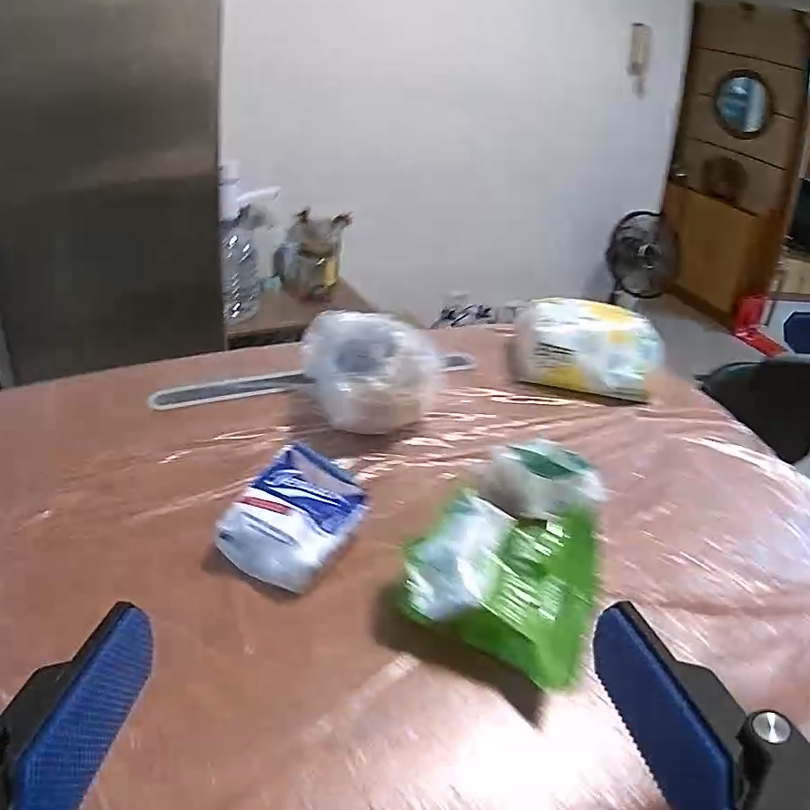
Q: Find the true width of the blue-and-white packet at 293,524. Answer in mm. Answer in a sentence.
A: The width of the blue-and-white packet at 293,524 is 77 mm.
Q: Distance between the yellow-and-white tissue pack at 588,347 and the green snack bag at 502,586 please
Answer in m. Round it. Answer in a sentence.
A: The distance of the yellow-and-white tissue pack at 588,347 from the green snack bag at 502,586 is about 0.26 m.
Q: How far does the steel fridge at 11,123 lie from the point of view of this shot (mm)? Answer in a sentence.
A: The steel fridge at 11,123 appears at a camera distance of 629 mm.
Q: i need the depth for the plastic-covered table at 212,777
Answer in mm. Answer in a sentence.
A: The plastic-covered table at 212,777 has a depth from the camera of 189 mm.
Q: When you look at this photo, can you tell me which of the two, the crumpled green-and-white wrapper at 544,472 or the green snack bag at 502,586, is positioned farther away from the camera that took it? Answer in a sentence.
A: Out of the crumpled green-and-white wrapper at 544,472 and the green snack bag at 502,586, the one further from the camera is the crumpled green-and-white wrapper.
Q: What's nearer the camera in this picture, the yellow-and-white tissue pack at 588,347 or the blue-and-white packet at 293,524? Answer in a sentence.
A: Between the yellow-and-white tissue pack at 588,347 and the blue-and-white packet at 293,524, the one that comes first in depth is the blue-and-white packet.
